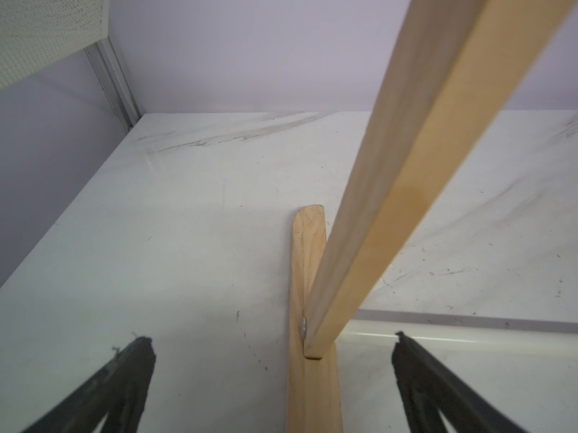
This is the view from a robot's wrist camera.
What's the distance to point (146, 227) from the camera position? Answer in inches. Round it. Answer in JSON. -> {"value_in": 9}
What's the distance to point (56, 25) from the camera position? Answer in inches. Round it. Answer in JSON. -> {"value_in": 6}
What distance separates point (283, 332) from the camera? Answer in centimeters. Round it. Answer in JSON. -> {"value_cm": 17}
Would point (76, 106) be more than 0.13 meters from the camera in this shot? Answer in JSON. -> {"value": true}
